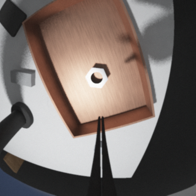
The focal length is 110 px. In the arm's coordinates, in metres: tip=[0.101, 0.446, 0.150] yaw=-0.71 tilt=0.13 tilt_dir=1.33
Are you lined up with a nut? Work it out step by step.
Nut: at (95, 82)
Going straight down, the gripper lands at: (104, 84)
Error right in the picture ≈ -0.017 m
Error up in the picture ≈ 0.008 m
Picture right, in the arm's axes = (cos(yaw), sin(yaw)) = (cos(-0.71), sin(-0.71)) = (0.758, -0.652)
Picture up, in the arm's axes = (-sin(yaw), cos(yaw)) = (0.652, 0.758)
Move = error right · picture right + error up · picture up = -0.017 · (0.758, -0.652) + 0.008 · (0.652, 0.758) = (-0.008, 0.017) m
Goal = tip + move = (0.101, 0.446) + (-0.008, 0.017) = (0.093, 0.463) m
Length of the move = √((-0.008)² + 0.017²) = 0.019 m
Lined up (within 0.02 m)? 0.019 < 0.02, so yes
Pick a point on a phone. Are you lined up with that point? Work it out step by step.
Phone: at (14, 20)
Going straight down, the gripper lands at: (104, 84)
Error right in the picture ≈ -0.242 m
Error up in the picture ≈ 0.190 m
Picture right, in the arm's axes = (cos(yaw), sin(yaw)) = (cos(-0.71), sin(-0.71)) = (0.758, -0.652)
Picture up, in the arm's axes = (-sin(yaw), cos(yaw)) = (0.652, 0.758)
Move = error right · picture right + error up · picture up = -0.242 · (0.758, -0.652) + 0.190 · (0.652, 0.758) = (-0.060, 0.302) m
Goal = tip + move = (0.101, 0.446) + (-0.060, 0.302) = (0.041, 0.748) m
Length of the move = √((-0.060)² + 0.302²) = 0.308 m
Lined up (within 0.02 m)? 0.308 ≥ 0.02, so no
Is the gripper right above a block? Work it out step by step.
Block: at (22, 77)
Going straight down, the gripper lands at: (104, 84)
Error right in the picture ≈ -0.203 m
Error up in the picture ≈ 0.026 m
Picture right, in the arm's axes = (cos(yaw), sin(yaw)) = (cos(-0.71), sin(-0.71)) = (0.758, -0.652)
Picture up, in the arm's axes = (-sin(yaw), cos(yaw)) = (0.652, 0.758)
Move = error right · picture right + error up · picture up = -0.203 · (0.758, -0.652) + 0.026 · (0.652, 0.758) = (-0.137, 0.152) m
Goal = tip + move = (0.101, 0.446) + (-0.137, 0.152) = (-0.036, 0.598) m
Length of the move = √((-0.137)² + 0.152²) = 0.205 m
Lined up (within 0.02 m)? 0.205 ≥ 0.02, so no
